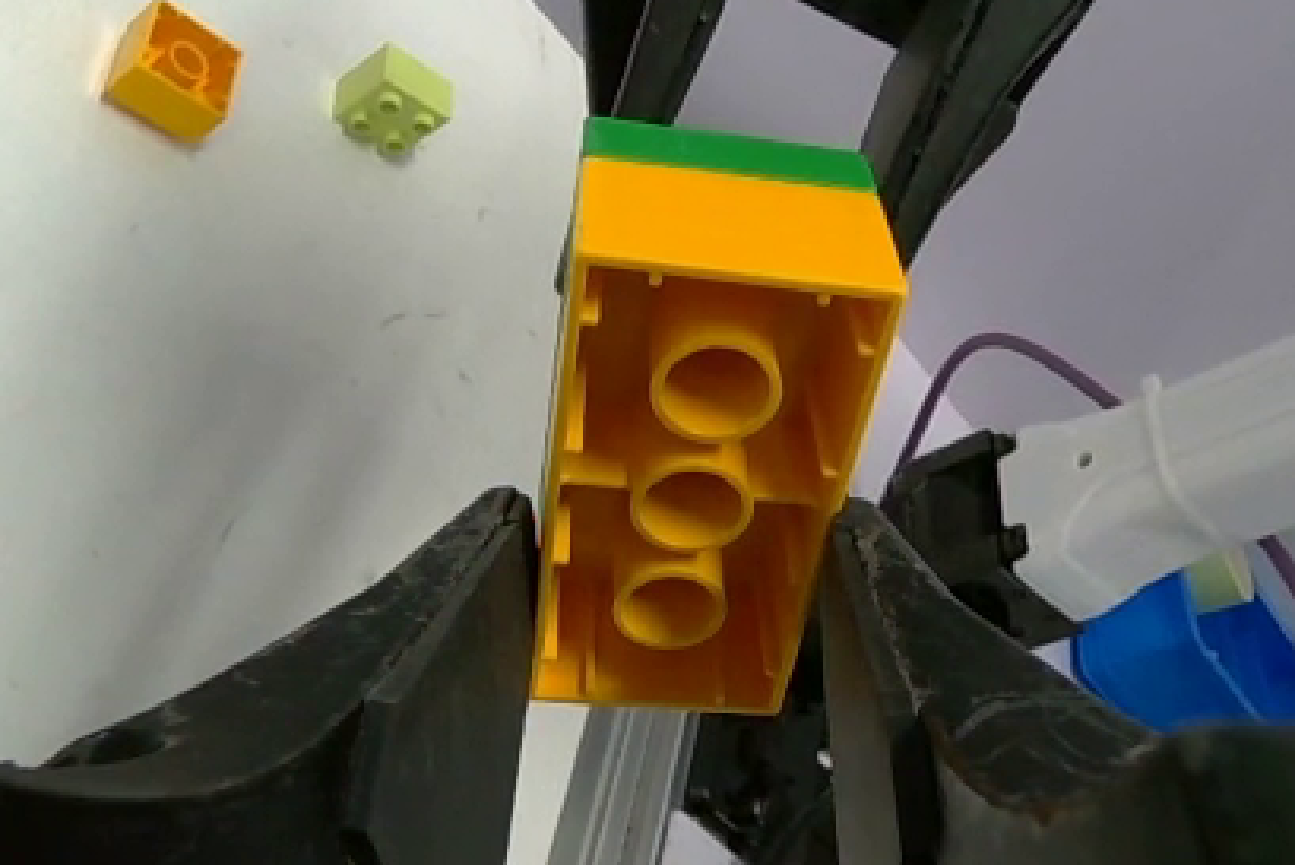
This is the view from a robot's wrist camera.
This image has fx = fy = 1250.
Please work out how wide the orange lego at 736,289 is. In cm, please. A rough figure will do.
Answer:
3 centimetres
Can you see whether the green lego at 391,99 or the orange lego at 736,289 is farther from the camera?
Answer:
The green lego
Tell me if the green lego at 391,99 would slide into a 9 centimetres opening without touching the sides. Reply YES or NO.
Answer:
YES
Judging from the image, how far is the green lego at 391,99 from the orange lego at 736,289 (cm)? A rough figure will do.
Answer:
38 centimetres
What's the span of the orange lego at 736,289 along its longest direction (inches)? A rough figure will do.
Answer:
3 inches
